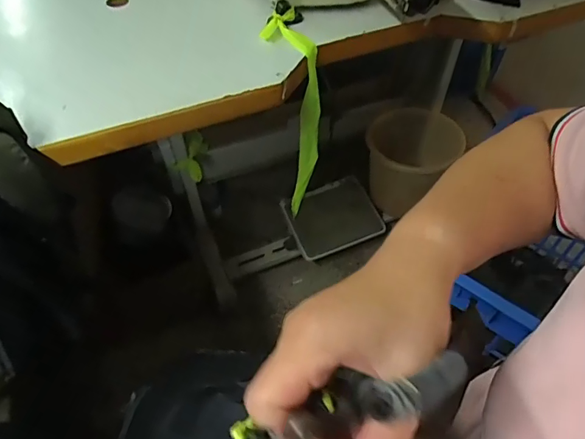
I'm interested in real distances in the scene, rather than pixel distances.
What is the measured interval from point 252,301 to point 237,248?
298 mm

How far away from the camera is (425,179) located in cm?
125.0

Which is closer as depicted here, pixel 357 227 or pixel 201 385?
pixel 201 385

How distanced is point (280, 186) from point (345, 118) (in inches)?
12.71

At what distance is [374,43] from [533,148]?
0.493m

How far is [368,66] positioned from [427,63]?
175mm

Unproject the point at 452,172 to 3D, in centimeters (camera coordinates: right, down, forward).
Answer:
(11.4, -3.3, 31.5)

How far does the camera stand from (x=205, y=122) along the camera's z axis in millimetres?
628

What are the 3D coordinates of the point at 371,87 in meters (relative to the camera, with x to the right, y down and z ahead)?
(0.212, -0.357, 1.198)

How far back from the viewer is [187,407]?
1.480 feet

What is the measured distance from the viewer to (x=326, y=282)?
4.160 feet

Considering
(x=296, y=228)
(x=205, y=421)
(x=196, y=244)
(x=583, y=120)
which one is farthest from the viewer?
(x=296, y=228)

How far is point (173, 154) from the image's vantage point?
40.75 inches

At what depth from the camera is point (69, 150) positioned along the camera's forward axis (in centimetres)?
57.0

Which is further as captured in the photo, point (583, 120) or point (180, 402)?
point (180, 402)

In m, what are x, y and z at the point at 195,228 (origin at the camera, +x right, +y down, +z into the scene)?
(-0.262, 0.023, 1.195)

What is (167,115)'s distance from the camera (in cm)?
59.5

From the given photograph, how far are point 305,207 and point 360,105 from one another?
1.096ft

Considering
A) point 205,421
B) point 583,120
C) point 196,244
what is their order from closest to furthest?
point 583,120
point 205,421
point 196,244

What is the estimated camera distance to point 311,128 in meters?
0.806

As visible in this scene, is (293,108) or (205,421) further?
(293,108)

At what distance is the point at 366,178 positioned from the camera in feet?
4.612

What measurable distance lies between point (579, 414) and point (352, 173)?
47.72 inches
